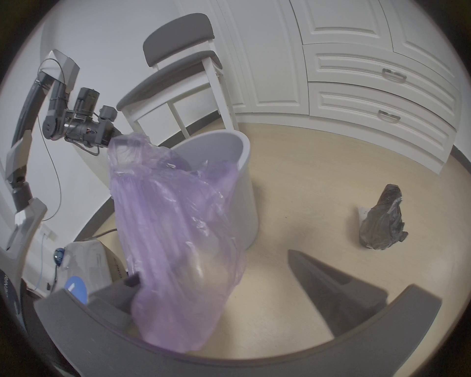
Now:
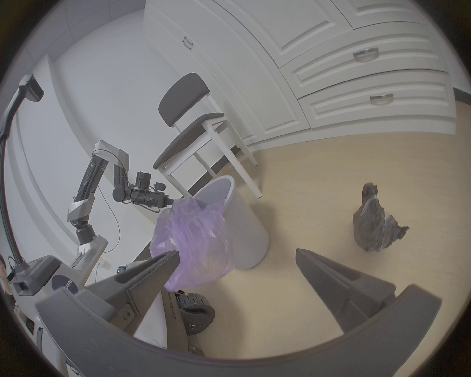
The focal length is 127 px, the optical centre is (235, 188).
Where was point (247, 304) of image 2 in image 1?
[233, 301]
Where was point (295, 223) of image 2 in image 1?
[289, 207]
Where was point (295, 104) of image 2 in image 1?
[303, 86]
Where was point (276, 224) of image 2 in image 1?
[265, 205]
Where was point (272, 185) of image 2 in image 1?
[259, 161]
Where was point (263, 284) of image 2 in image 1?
[252, 277]
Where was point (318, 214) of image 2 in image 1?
[314, 202]
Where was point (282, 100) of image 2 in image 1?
[291, 77]
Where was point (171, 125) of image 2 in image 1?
[152, 64]
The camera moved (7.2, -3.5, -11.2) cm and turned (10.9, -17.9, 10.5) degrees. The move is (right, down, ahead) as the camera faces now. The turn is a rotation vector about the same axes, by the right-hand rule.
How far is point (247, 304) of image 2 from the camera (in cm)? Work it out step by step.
In image 1: (233, 301)
Lens distortion: too large to triangulate
Depth ≈ 27.4 cm
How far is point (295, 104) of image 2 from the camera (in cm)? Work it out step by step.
In image 1: (303, 86)
Lens distortion: too large to triangulate
Depth ≈ 57.4 cm
